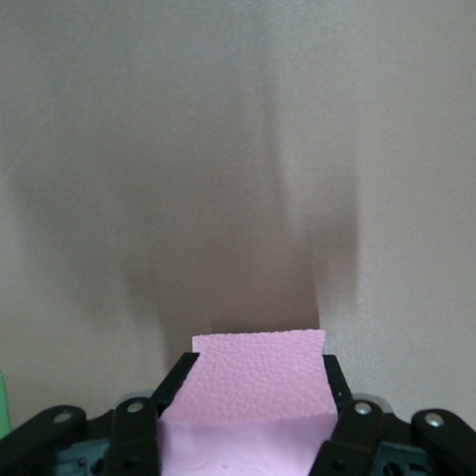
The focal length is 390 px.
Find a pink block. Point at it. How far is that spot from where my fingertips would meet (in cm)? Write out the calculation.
Where the fingertips would meet: pixel (258, 387), depth ~ 16.4 cm
Pink block: pixel (252, 412), depth ~ 11.8 cm
Ahead = object depth - fingertip depth = 11.8 - 16.4 = -4.6 cm
Right of the fingertips ~ 0.1 cm
Down from the fingertips ~ -1.0 cm
Straight-line distance = sqrt(ahead**2 + right**2 + down**2) = sqrt((-4.6)**2 + 0.1**2 + (-1.0)**2) = 4.7 cm
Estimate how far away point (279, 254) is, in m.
0.17
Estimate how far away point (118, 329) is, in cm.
17.0
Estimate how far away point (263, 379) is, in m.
0.13
